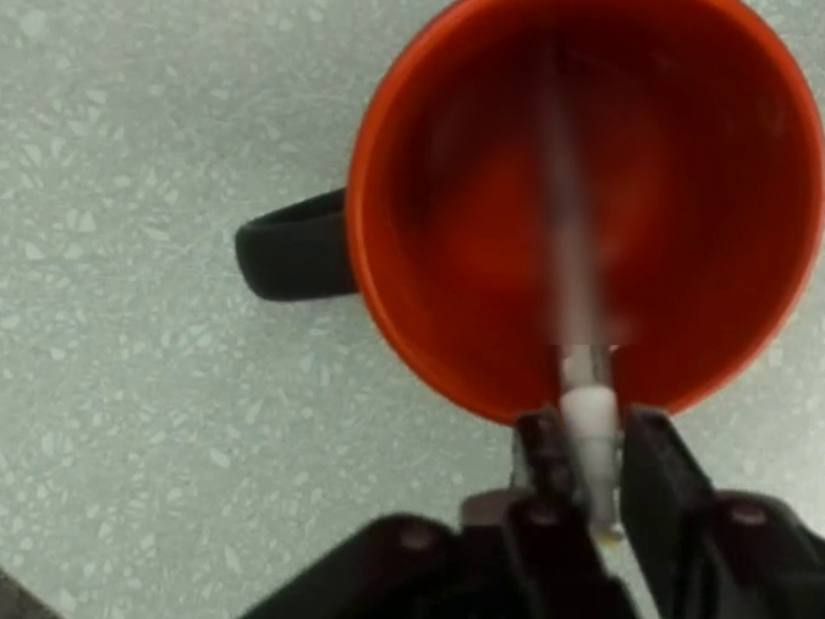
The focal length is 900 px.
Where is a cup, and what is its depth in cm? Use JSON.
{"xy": [686, 88], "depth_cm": 20.0}
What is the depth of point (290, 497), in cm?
28.0
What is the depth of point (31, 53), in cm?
24.0
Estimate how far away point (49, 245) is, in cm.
25.6
